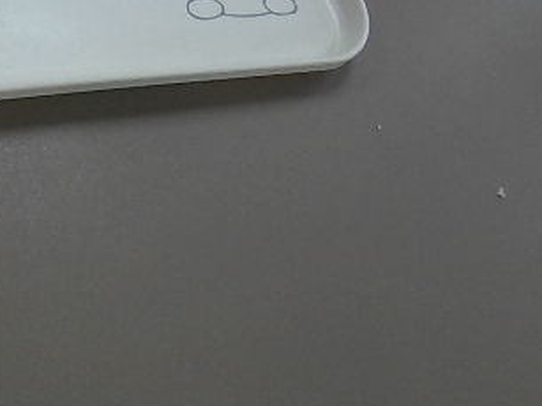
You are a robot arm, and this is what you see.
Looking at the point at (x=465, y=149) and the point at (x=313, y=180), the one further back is the point at (x=465, y=149).
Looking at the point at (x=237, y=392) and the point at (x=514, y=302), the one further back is the point at (x=514, y=302).
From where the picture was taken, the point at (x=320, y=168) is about 0.363 m away.
